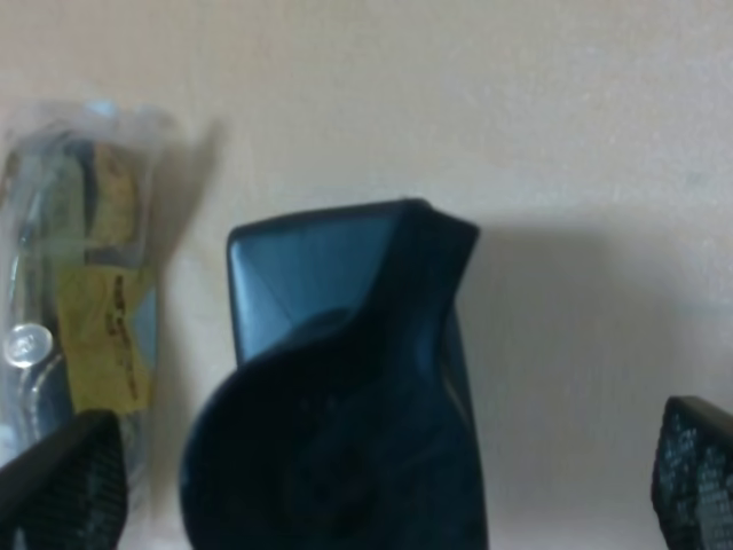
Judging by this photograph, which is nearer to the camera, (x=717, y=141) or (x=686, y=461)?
(x=686, y=461)

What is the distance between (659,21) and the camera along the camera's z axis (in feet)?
0.644

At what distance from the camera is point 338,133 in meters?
0.198

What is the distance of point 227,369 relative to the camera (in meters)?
0.201

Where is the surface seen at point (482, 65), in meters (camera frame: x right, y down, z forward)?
(0.032, -0.059, 0.197)

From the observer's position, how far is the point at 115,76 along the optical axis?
0.198 m

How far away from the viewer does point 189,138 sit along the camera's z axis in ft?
0.653

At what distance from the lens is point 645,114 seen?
0.197 m

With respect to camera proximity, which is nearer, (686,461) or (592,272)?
(686,461)

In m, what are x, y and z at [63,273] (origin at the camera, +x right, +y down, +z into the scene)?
(-0.074, -0.001, 0.170)

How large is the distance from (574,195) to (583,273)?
22 millimetres

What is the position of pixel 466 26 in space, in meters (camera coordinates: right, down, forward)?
(0.027, -0.070, 0.197)

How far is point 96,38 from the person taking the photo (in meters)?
0.198

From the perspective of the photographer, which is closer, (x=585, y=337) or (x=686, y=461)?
(x=686, y=461)

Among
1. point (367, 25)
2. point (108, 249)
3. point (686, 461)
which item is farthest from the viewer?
point (367, 25)

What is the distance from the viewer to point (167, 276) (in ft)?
0.653

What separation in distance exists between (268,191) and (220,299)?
3.4cm

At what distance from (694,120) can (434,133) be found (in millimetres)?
72

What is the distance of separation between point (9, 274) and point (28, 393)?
0.094 ft

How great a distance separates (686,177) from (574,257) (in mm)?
38

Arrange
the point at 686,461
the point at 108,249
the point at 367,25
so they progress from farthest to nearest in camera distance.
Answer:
1. the point at 367,25
2. the point at 108,249
3. the point at 686,461

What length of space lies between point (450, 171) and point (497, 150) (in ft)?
0.047

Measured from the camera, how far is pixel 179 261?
20.0 centimetres
